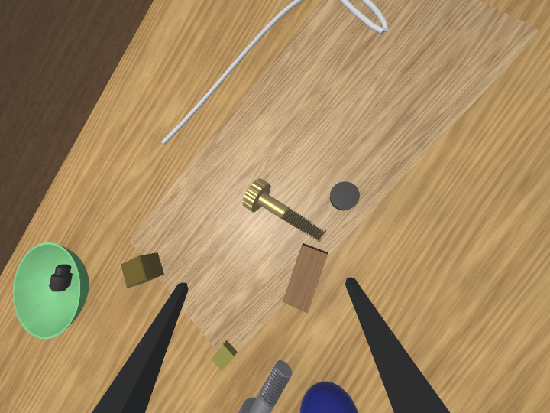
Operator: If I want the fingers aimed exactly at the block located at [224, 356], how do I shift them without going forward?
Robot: 5.4 cm to the left, 16.9 cm down
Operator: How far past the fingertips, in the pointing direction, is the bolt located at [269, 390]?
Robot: 1.4 cm
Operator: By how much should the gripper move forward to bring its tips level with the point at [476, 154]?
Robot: 11.0 cm
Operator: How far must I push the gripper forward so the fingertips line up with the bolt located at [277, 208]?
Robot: 10.9 cm
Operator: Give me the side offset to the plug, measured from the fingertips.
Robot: 29.8 cm to the left
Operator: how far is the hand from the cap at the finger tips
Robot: 13.4 cm
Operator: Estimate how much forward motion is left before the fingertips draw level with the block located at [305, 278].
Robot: 7.1 cm
